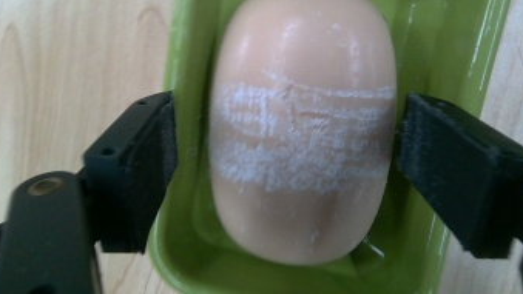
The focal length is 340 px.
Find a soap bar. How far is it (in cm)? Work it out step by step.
Position in the image: (303, 100)
Edge pixels: (211, 119), (394, 128)
Span in the image = sqrt((394 - 211)^2 + (128 - 119)^2) = 183 px
Real span: about 4.8 cm
Distance from the camera = focal length * real span / span in the image = 340 * 4.8 / 183 = 8.9 cm
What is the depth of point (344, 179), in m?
0.084
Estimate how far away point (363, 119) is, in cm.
8.3
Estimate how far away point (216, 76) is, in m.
0.092
